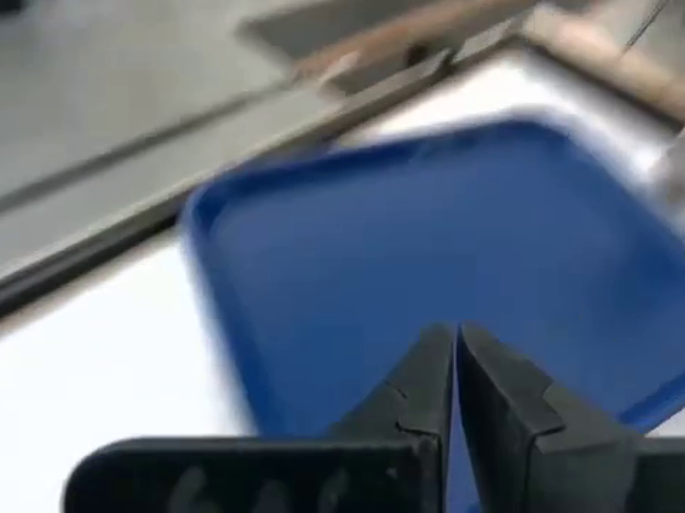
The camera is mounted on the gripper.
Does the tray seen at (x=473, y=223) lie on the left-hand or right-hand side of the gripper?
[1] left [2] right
2
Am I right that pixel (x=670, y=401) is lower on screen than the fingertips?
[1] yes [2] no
1
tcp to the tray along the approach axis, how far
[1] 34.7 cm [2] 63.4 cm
1
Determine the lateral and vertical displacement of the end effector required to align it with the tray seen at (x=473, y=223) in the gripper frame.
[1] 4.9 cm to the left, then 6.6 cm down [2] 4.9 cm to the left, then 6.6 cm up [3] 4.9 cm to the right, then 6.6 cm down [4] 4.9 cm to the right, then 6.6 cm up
3
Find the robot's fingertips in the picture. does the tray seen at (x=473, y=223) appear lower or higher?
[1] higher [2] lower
1
